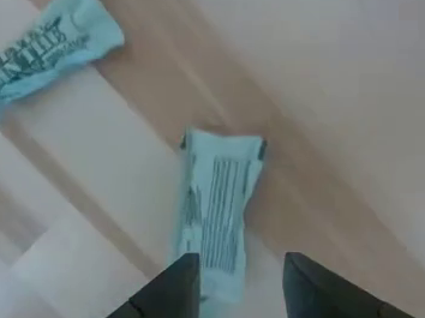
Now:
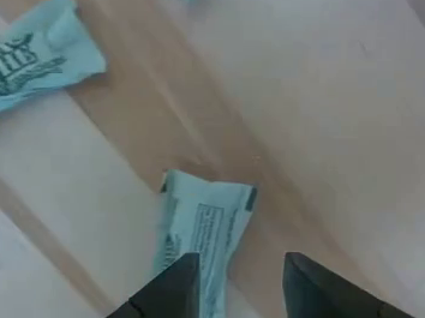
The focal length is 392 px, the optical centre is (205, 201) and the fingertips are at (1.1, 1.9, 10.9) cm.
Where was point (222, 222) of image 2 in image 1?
[237, 172]
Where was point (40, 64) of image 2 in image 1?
[68, 42]
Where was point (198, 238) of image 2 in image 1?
[216, 188]
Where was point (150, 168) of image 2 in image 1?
[172, 130]
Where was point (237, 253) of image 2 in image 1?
[253, 199]
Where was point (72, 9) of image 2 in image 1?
out of view
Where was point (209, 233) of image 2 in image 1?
[226, 183]
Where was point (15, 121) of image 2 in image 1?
[51, 97]
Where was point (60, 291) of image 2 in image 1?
[101, 248]
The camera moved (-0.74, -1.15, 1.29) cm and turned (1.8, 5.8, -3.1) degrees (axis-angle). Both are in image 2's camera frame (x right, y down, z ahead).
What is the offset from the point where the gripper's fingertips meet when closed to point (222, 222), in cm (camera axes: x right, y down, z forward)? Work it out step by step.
In image 1: (237, 172)
Lens distortion: small
With the camera's turn undone = (237, 172) rotated by (-1.8, -5.8, 3.1) degrees = (198, 185)
Parallax in y = 185 - 222 = -37 px
Pixels from centre = 185 - 201 = -16 px
Depth = (focal length · move down - pixels from centre · move ahead) / parallax = (392 · (-1.15) - (-16) · 1.29) / (-37) = (-450.8 - (-20.64)) / (-37) = -430.16 / (-37) = 11.6 cm
Right of the camera = (x - centre x) · depth / focal length = (222 - 205) · 11.6 / 392 = 0.5 cm
Down from the camera = (y - centre y) · depth / focal length = (222 - 201) · 11.6 / 392 = 0.6 cm
Offset = (right, down, depth) - fingertips = (0.5, 0.6, 11.6) - (1.1, 1.9, 10.9) = (-0.6, -1.3, 0.7) cm
If I closed now, would that point be between the fingertips? maybe
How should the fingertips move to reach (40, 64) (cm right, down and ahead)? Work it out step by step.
In image 1: (68, 42)
Lens distortion: small
With the camera's turn undone = (68, 42) rotated by (-1.8, -5.8, 3.1) degrees = (33, 42)
Parallax in y = 42 - 64 = -22 px
Pixels from centre = 42 - 201 = -159 px
Depth = (focal length · move down - pixels from centre · move ahead) / parallax = (392 · (-1.15) - (-159) · 1.29) / (-22) = (-450.8 - (-205.11)) / (-22) = -245.69 / (-22) = 11.2 cm
Right of the camera = (x - centre x) · depth / focal length = (40 - 205) · 11.2 / 392 = -4.7 cm
Down from the camera = (y - centre y) · depth / focal length = (64 - 201) · 11.2 / 392 = -3.9 cm
Offset = (right, down, depth) - fingertips = (-4.7, -3.9, 11.2) - (1.1, 1.9, 10.9) = (-5.8, -5.8, 0.3) cm
If I closed now, would that point be between the fingertips? no
